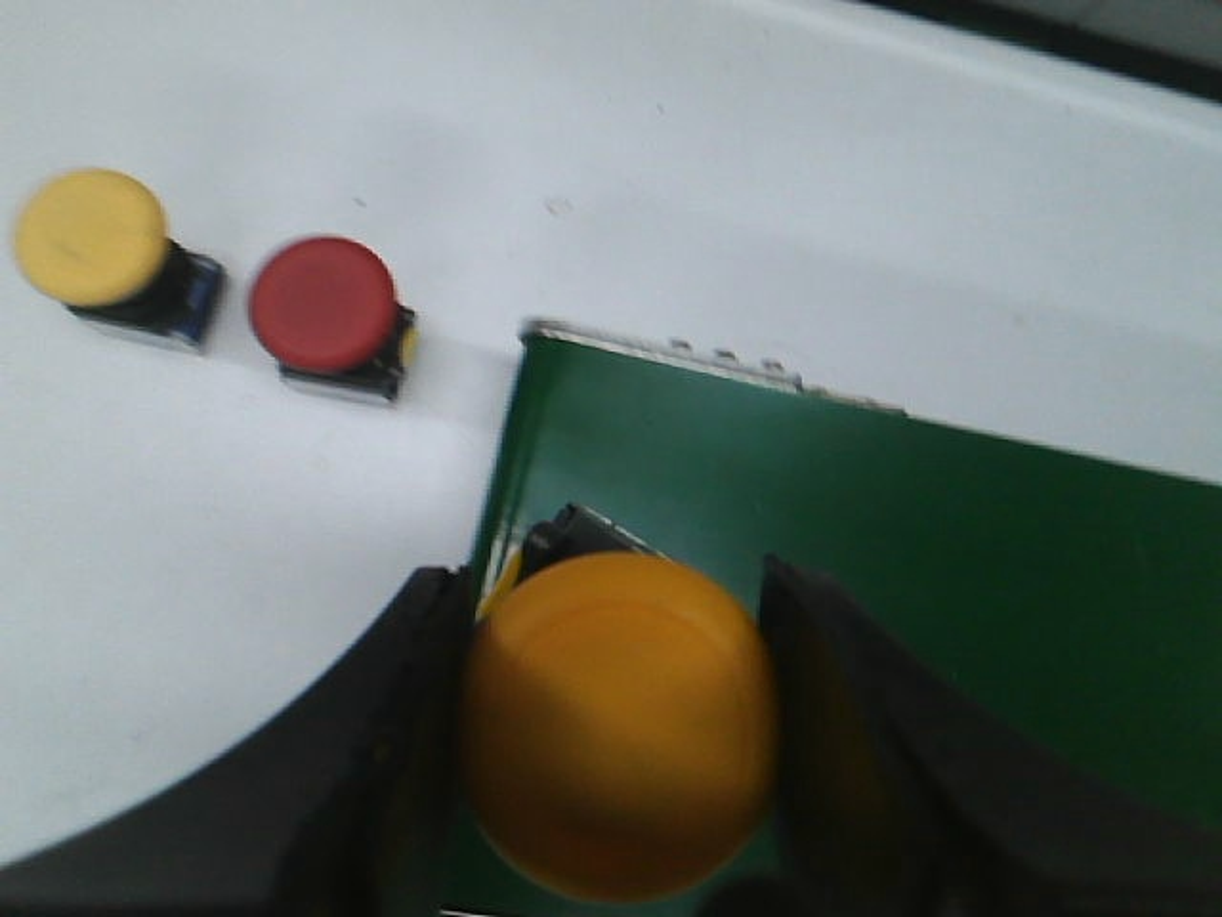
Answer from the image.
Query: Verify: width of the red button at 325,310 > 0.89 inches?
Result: Yes
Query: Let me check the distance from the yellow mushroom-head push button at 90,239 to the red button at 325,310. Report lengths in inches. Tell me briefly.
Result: It comes to 2.5 inches.
